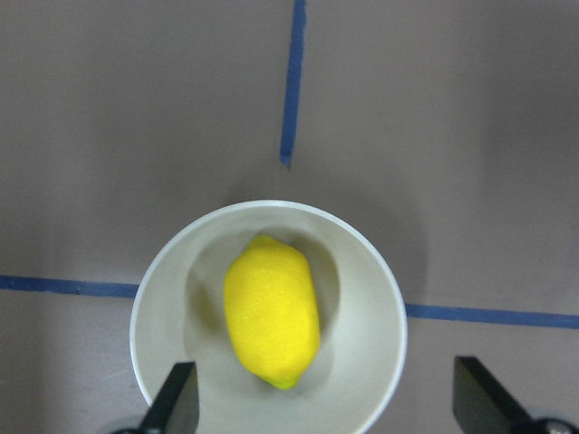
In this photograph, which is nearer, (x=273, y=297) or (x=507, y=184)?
(x=273, y=297)

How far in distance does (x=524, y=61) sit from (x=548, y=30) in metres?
0.03

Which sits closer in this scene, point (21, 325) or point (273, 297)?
point (273, 297)

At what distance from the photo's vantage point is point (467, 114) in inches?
12.59

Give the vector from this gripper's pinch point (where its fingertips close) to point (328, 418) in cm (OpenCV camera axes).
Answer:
(1.2, 7.1, 10.8)

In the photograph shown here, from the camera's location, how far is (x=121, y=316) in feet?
1.07

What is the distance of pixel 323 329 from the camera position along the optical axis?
1.032 ft

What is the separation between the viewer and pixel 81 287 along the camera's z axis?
325mm

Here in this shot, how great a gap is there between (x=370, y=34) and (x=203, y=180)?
0.17 meters

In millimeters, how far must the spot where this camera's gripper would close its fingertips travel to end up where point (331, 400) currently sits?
133

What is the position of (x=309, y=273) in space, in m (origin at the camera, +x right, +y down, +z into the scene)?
(0.012, 0.038, 0.285)

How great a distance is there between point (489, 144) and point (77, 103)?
1.030 feet

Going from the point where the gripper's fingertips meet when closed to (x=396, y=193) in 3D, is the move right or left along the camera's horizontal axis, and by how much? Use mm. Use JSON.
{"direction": "right", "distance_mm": 69}

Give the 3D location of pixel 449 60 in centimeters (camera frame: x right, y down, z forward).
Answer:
(11.9, -11.8, 31.7)

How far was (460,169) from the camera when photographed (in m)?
0.32

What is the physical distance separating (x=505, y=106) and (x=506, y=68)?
0.093ft

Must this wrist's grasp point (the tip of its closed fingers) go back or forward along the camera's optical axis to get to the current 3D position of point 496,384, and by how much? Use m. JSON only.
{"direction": "back", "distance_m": 0.036}

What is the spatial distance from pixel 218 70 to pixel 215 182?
84 millimetres

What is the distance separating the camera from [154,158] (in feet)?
1.05

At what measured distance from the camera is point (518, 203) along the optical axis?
0.33m

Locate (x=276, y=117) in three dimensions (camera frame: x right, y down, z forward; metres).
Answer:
(-0.011, -0.075, 0.318)

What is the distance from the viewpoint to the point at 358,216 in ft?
1.06

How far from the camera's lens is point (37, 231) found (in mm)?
322

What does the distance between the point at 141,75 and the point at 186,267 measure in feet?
0.48

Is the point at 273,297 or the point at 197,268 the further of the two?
the point at 197,268
